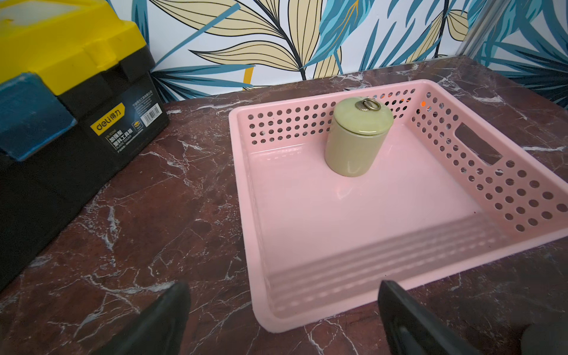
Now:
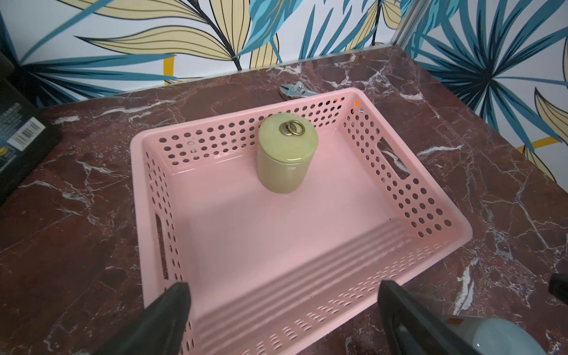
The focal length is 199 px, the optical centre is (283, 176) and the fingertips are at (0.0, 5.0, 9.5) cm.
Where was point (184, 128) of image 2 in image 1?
[268, 107]
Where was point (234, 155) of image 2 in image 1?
[302, 141]
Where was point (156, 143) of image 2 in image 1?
[245, 119]
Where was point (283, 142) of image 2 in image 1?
[359, 116]
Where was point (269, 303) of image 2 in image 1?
[336, 274]
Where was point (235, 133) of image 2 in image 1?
[308, 117]
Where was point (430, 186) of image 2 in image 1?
[532, 167]
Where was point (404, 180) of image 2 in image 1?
[493, 165]
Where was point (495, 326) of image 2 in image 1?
out of view
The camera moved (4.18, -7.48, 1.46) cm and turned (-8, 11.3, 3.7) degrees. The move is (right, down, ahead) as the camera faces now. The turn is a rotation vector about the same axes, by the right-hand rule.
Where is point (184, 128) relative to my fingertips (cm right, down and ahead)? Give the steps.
Same point in image 1: (268, 107)
Lens distortion: small
Without the rotation = (268, 107) rotated by (8, -11.3, -3.7) degrees = (219, 73)
Disparity in y = 73 − 128 = -55 px
Pixels from centre = 73 − 176 = -103 px
Depth = (focal length × move down − pixels from centre × move ahead) / disparity = (199 × (-7.48) − (-103) × 1.46) / (-55) = (-1488.52 − (-150.38)) / (-55) = -1338.14 / (-55) = 24.3 cm
Right of the camera ≈ -12.2 cm
Down from the camera ≈ -5.6 cm
From the fingertips = (right, down, depth) − fingertips = (-12.2, -5.6, 24.3) − (0.0, 5.0, 9.5) = (-12.2, -10.6, 14.8) cm
Would closing now pinch that exact spot? no
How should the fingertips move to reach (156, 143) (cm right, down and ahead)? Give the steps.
Same point in image 1: (245, 119)
Lens distortion: small
Without the rotation = (245, 119) rotated by (8, -11.3, -3.7) degrees = (194, 87)
Disparity in y = 87 − 143 = -56 px
Pixels from centre = 87 − 176 = -89 px
Depth = (focal length × move down − pixels from centre × move ahead) / disparity = (199 × (-7.48) − (-89) × 1.46) / (-56) = (-1488.52 − (-129.94)) / (-56) = -1358.58 / (-56) = 24.3 cm
Right of the camera ≈ -15.5 cm
Down from the camera ≈ -3.8 cm
From the fingertips = (right, down, depth) − fingertips = (-15.5, -3.8, 24.3) − (0.0, 5.0, 9.5) = (-15.5, -8.8, 14.8) cm
Would closing now pinch that exact spot? no
